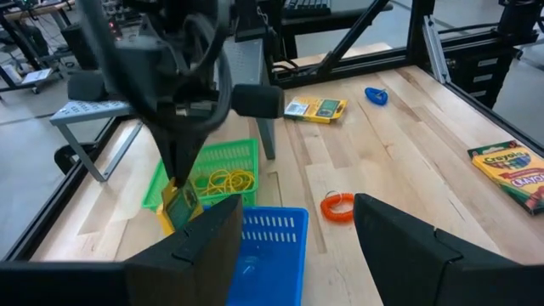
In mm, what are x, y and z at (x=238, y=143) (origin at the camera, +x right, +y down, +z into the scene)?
(-55, -19, 424)

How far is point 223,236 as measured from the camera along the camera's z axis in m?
0.079

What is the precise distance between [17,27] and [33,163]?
2444 mm

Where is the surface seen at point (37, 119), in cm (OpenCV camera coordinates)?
(-263.3, -40.4, 302.9)

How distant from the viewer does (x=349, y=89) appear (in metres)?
0.608

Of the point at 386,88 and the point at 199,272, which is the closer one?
the point at 199,272

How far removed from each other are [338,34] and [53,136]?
114.76 inches

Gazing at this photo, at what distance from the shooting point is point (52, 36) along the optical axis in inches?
162.89

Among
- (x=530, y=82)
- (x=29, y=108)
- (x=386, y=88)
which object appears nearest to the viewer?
(x=386, y=88)

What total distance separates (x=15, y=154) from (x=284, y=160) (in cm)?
313.3

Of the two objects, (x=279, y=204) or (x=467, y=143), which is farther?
(x=467, y=143)

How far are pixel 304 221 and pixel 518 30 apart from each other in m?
0.737

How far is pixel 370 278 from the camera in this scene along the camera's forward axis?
0.943 ft

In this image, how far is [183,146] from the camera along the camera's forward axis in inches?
9.92

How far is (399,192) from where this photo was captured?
14.49 inches

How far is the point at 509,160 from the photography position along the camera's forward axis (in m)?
0.369

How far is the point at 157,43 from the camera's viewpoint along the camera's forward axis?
184 mm
